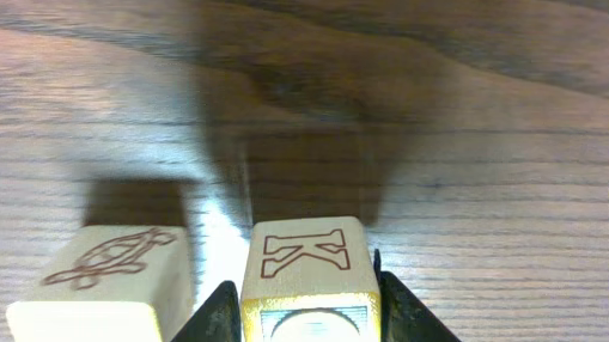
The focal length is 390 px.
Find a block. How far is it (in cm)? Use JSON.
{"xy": [310, 299], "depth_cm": 8.1}
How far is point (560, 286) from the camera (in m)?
0.118
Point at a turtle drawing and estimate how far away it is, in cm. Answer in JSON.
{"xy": [111, 258], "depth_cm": 9.3}
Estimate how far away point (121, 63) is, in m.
0.090
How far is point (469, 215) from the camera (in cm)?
10.8
